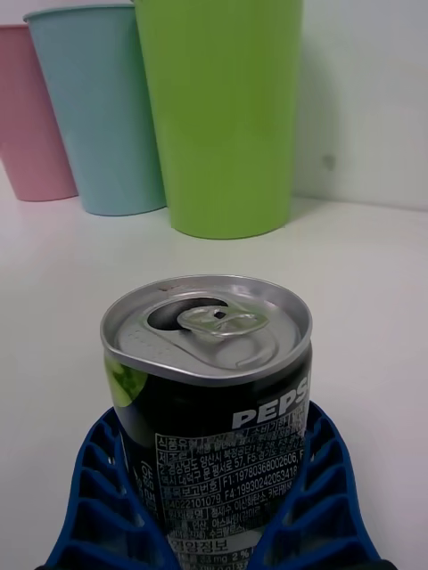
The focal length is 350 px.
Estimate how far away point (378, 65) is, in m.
0.37
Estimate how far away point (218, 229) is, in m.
0.38
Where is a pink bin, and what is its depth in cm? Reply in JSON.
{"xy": [31, 149], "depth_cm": 50.4}
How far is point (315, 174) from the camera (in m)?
0.46
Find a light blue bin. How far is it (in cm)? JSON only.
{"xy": [94, 74], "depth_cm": 37.6}
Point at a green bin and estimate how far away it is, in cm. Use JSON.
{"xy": [223, 95], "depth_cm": 30.6}
